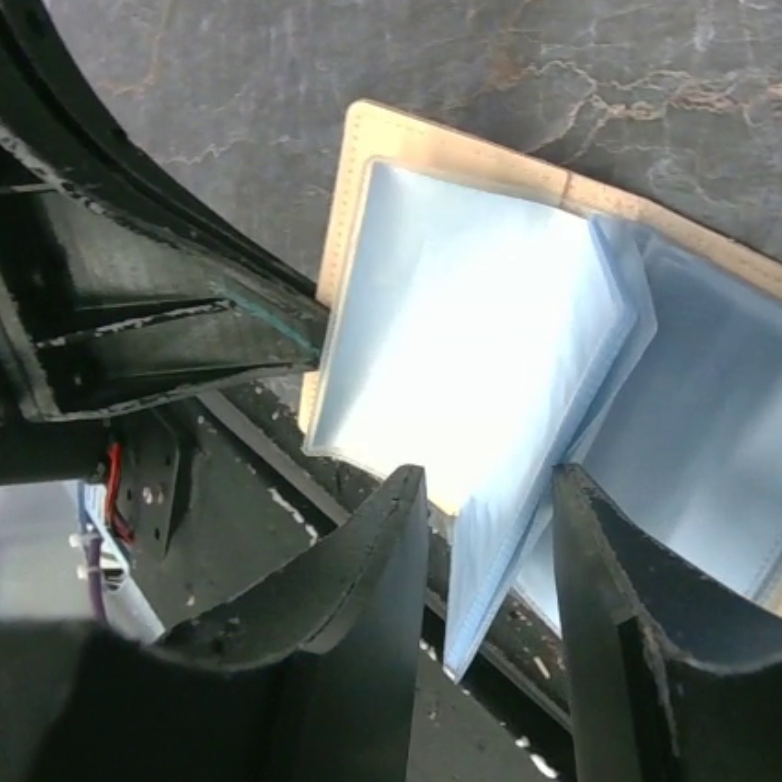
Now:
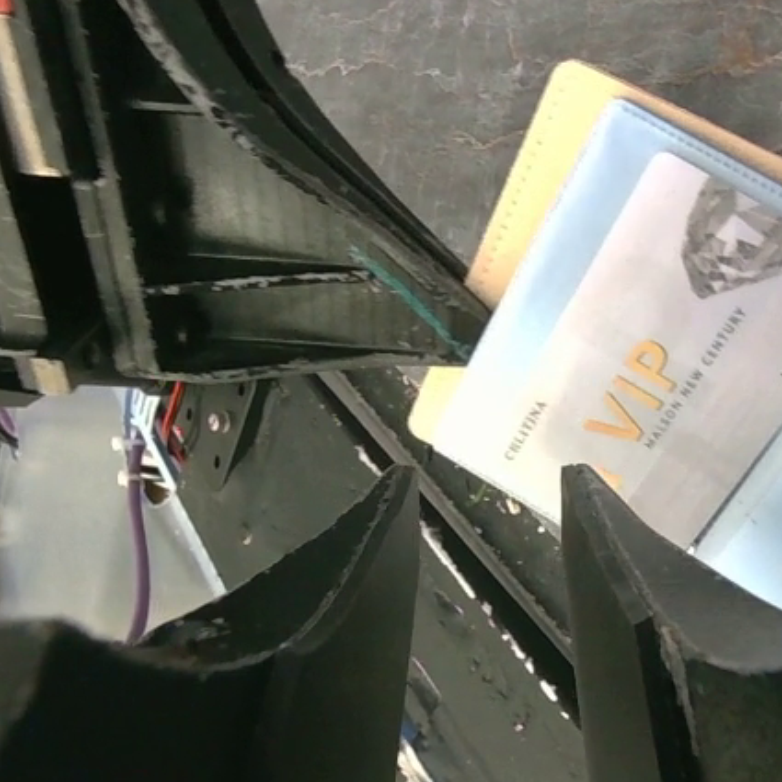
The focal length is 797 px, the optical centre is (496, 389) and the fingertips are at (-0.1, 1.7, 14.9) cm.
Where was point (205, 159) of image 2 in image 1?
[69, 227]
